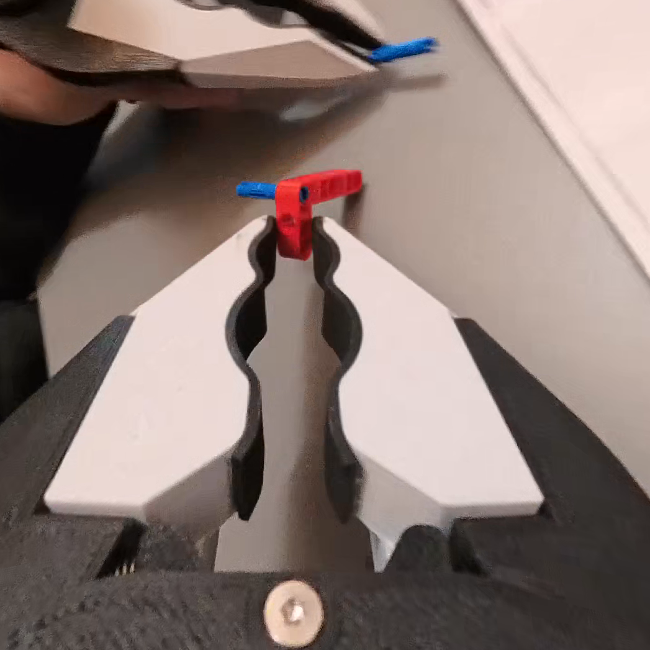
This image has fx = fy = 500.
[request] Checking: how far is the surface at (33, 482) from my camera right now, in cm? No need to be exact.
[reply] 7 cm
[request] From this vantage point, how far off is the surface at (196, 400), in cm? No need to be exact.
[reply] 8 cm
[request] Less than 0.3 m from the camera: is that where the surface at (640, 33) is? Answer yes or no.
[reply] yes
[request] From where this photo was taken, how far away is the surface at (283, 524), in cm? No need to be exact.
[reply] 16 cm
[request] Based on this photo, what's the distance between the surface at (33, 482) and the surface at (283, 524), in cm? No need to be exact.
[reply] 11 cm
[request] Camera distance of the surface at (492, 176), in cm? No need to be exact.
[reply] 14 cm
